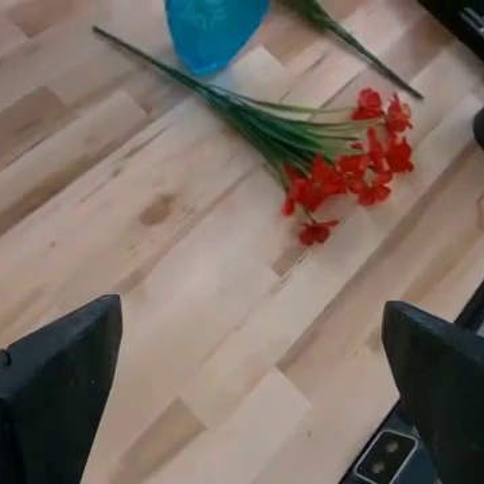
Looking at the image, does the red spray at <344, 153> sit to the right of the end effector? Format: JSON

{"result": true}

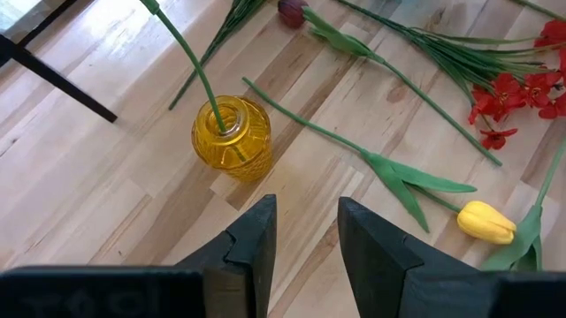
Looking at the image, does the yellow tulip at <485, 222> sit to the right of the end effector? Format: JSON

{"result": true}

